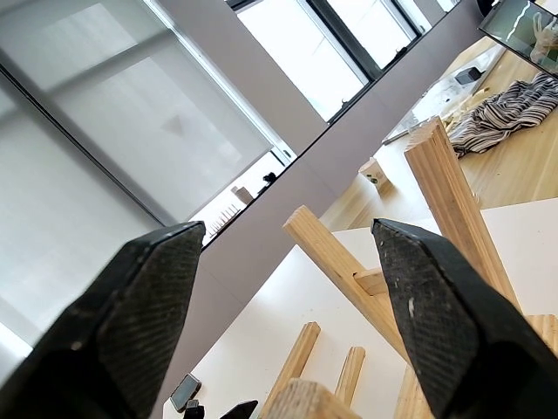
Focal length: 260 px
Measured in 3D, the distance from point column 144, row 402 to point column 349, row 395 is 34.7 centimeters.
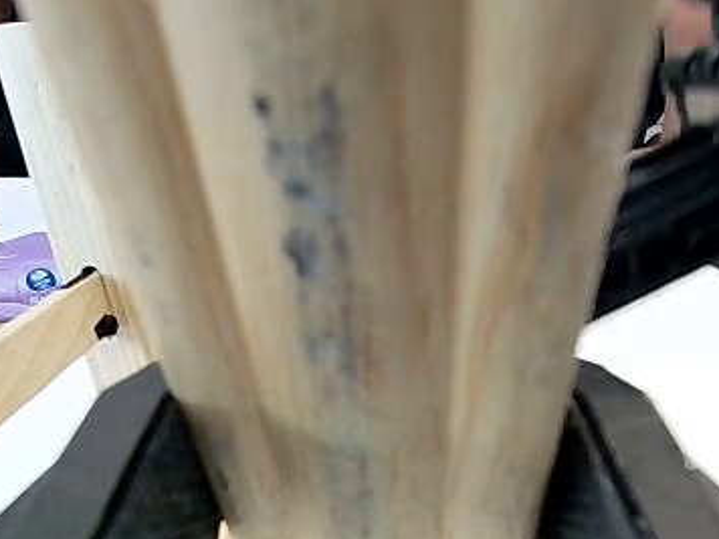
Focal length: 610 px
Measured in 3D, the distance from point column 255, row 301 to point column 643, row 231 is 10.3 centimeters.
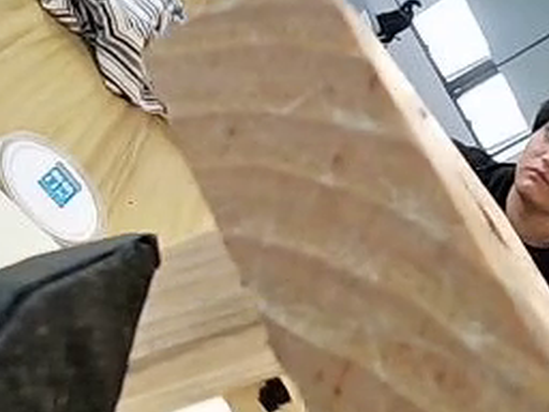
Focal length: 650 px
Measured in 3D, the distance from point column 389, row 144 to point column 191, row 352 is 5.4 centimeters.
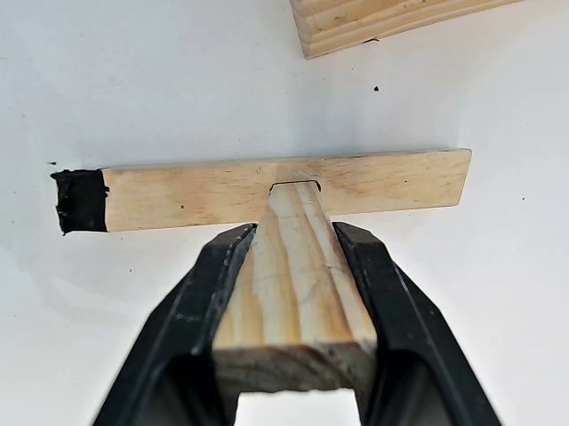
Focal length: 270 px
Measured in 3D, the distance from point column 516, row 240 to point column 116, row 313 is 24.3 centimeters.
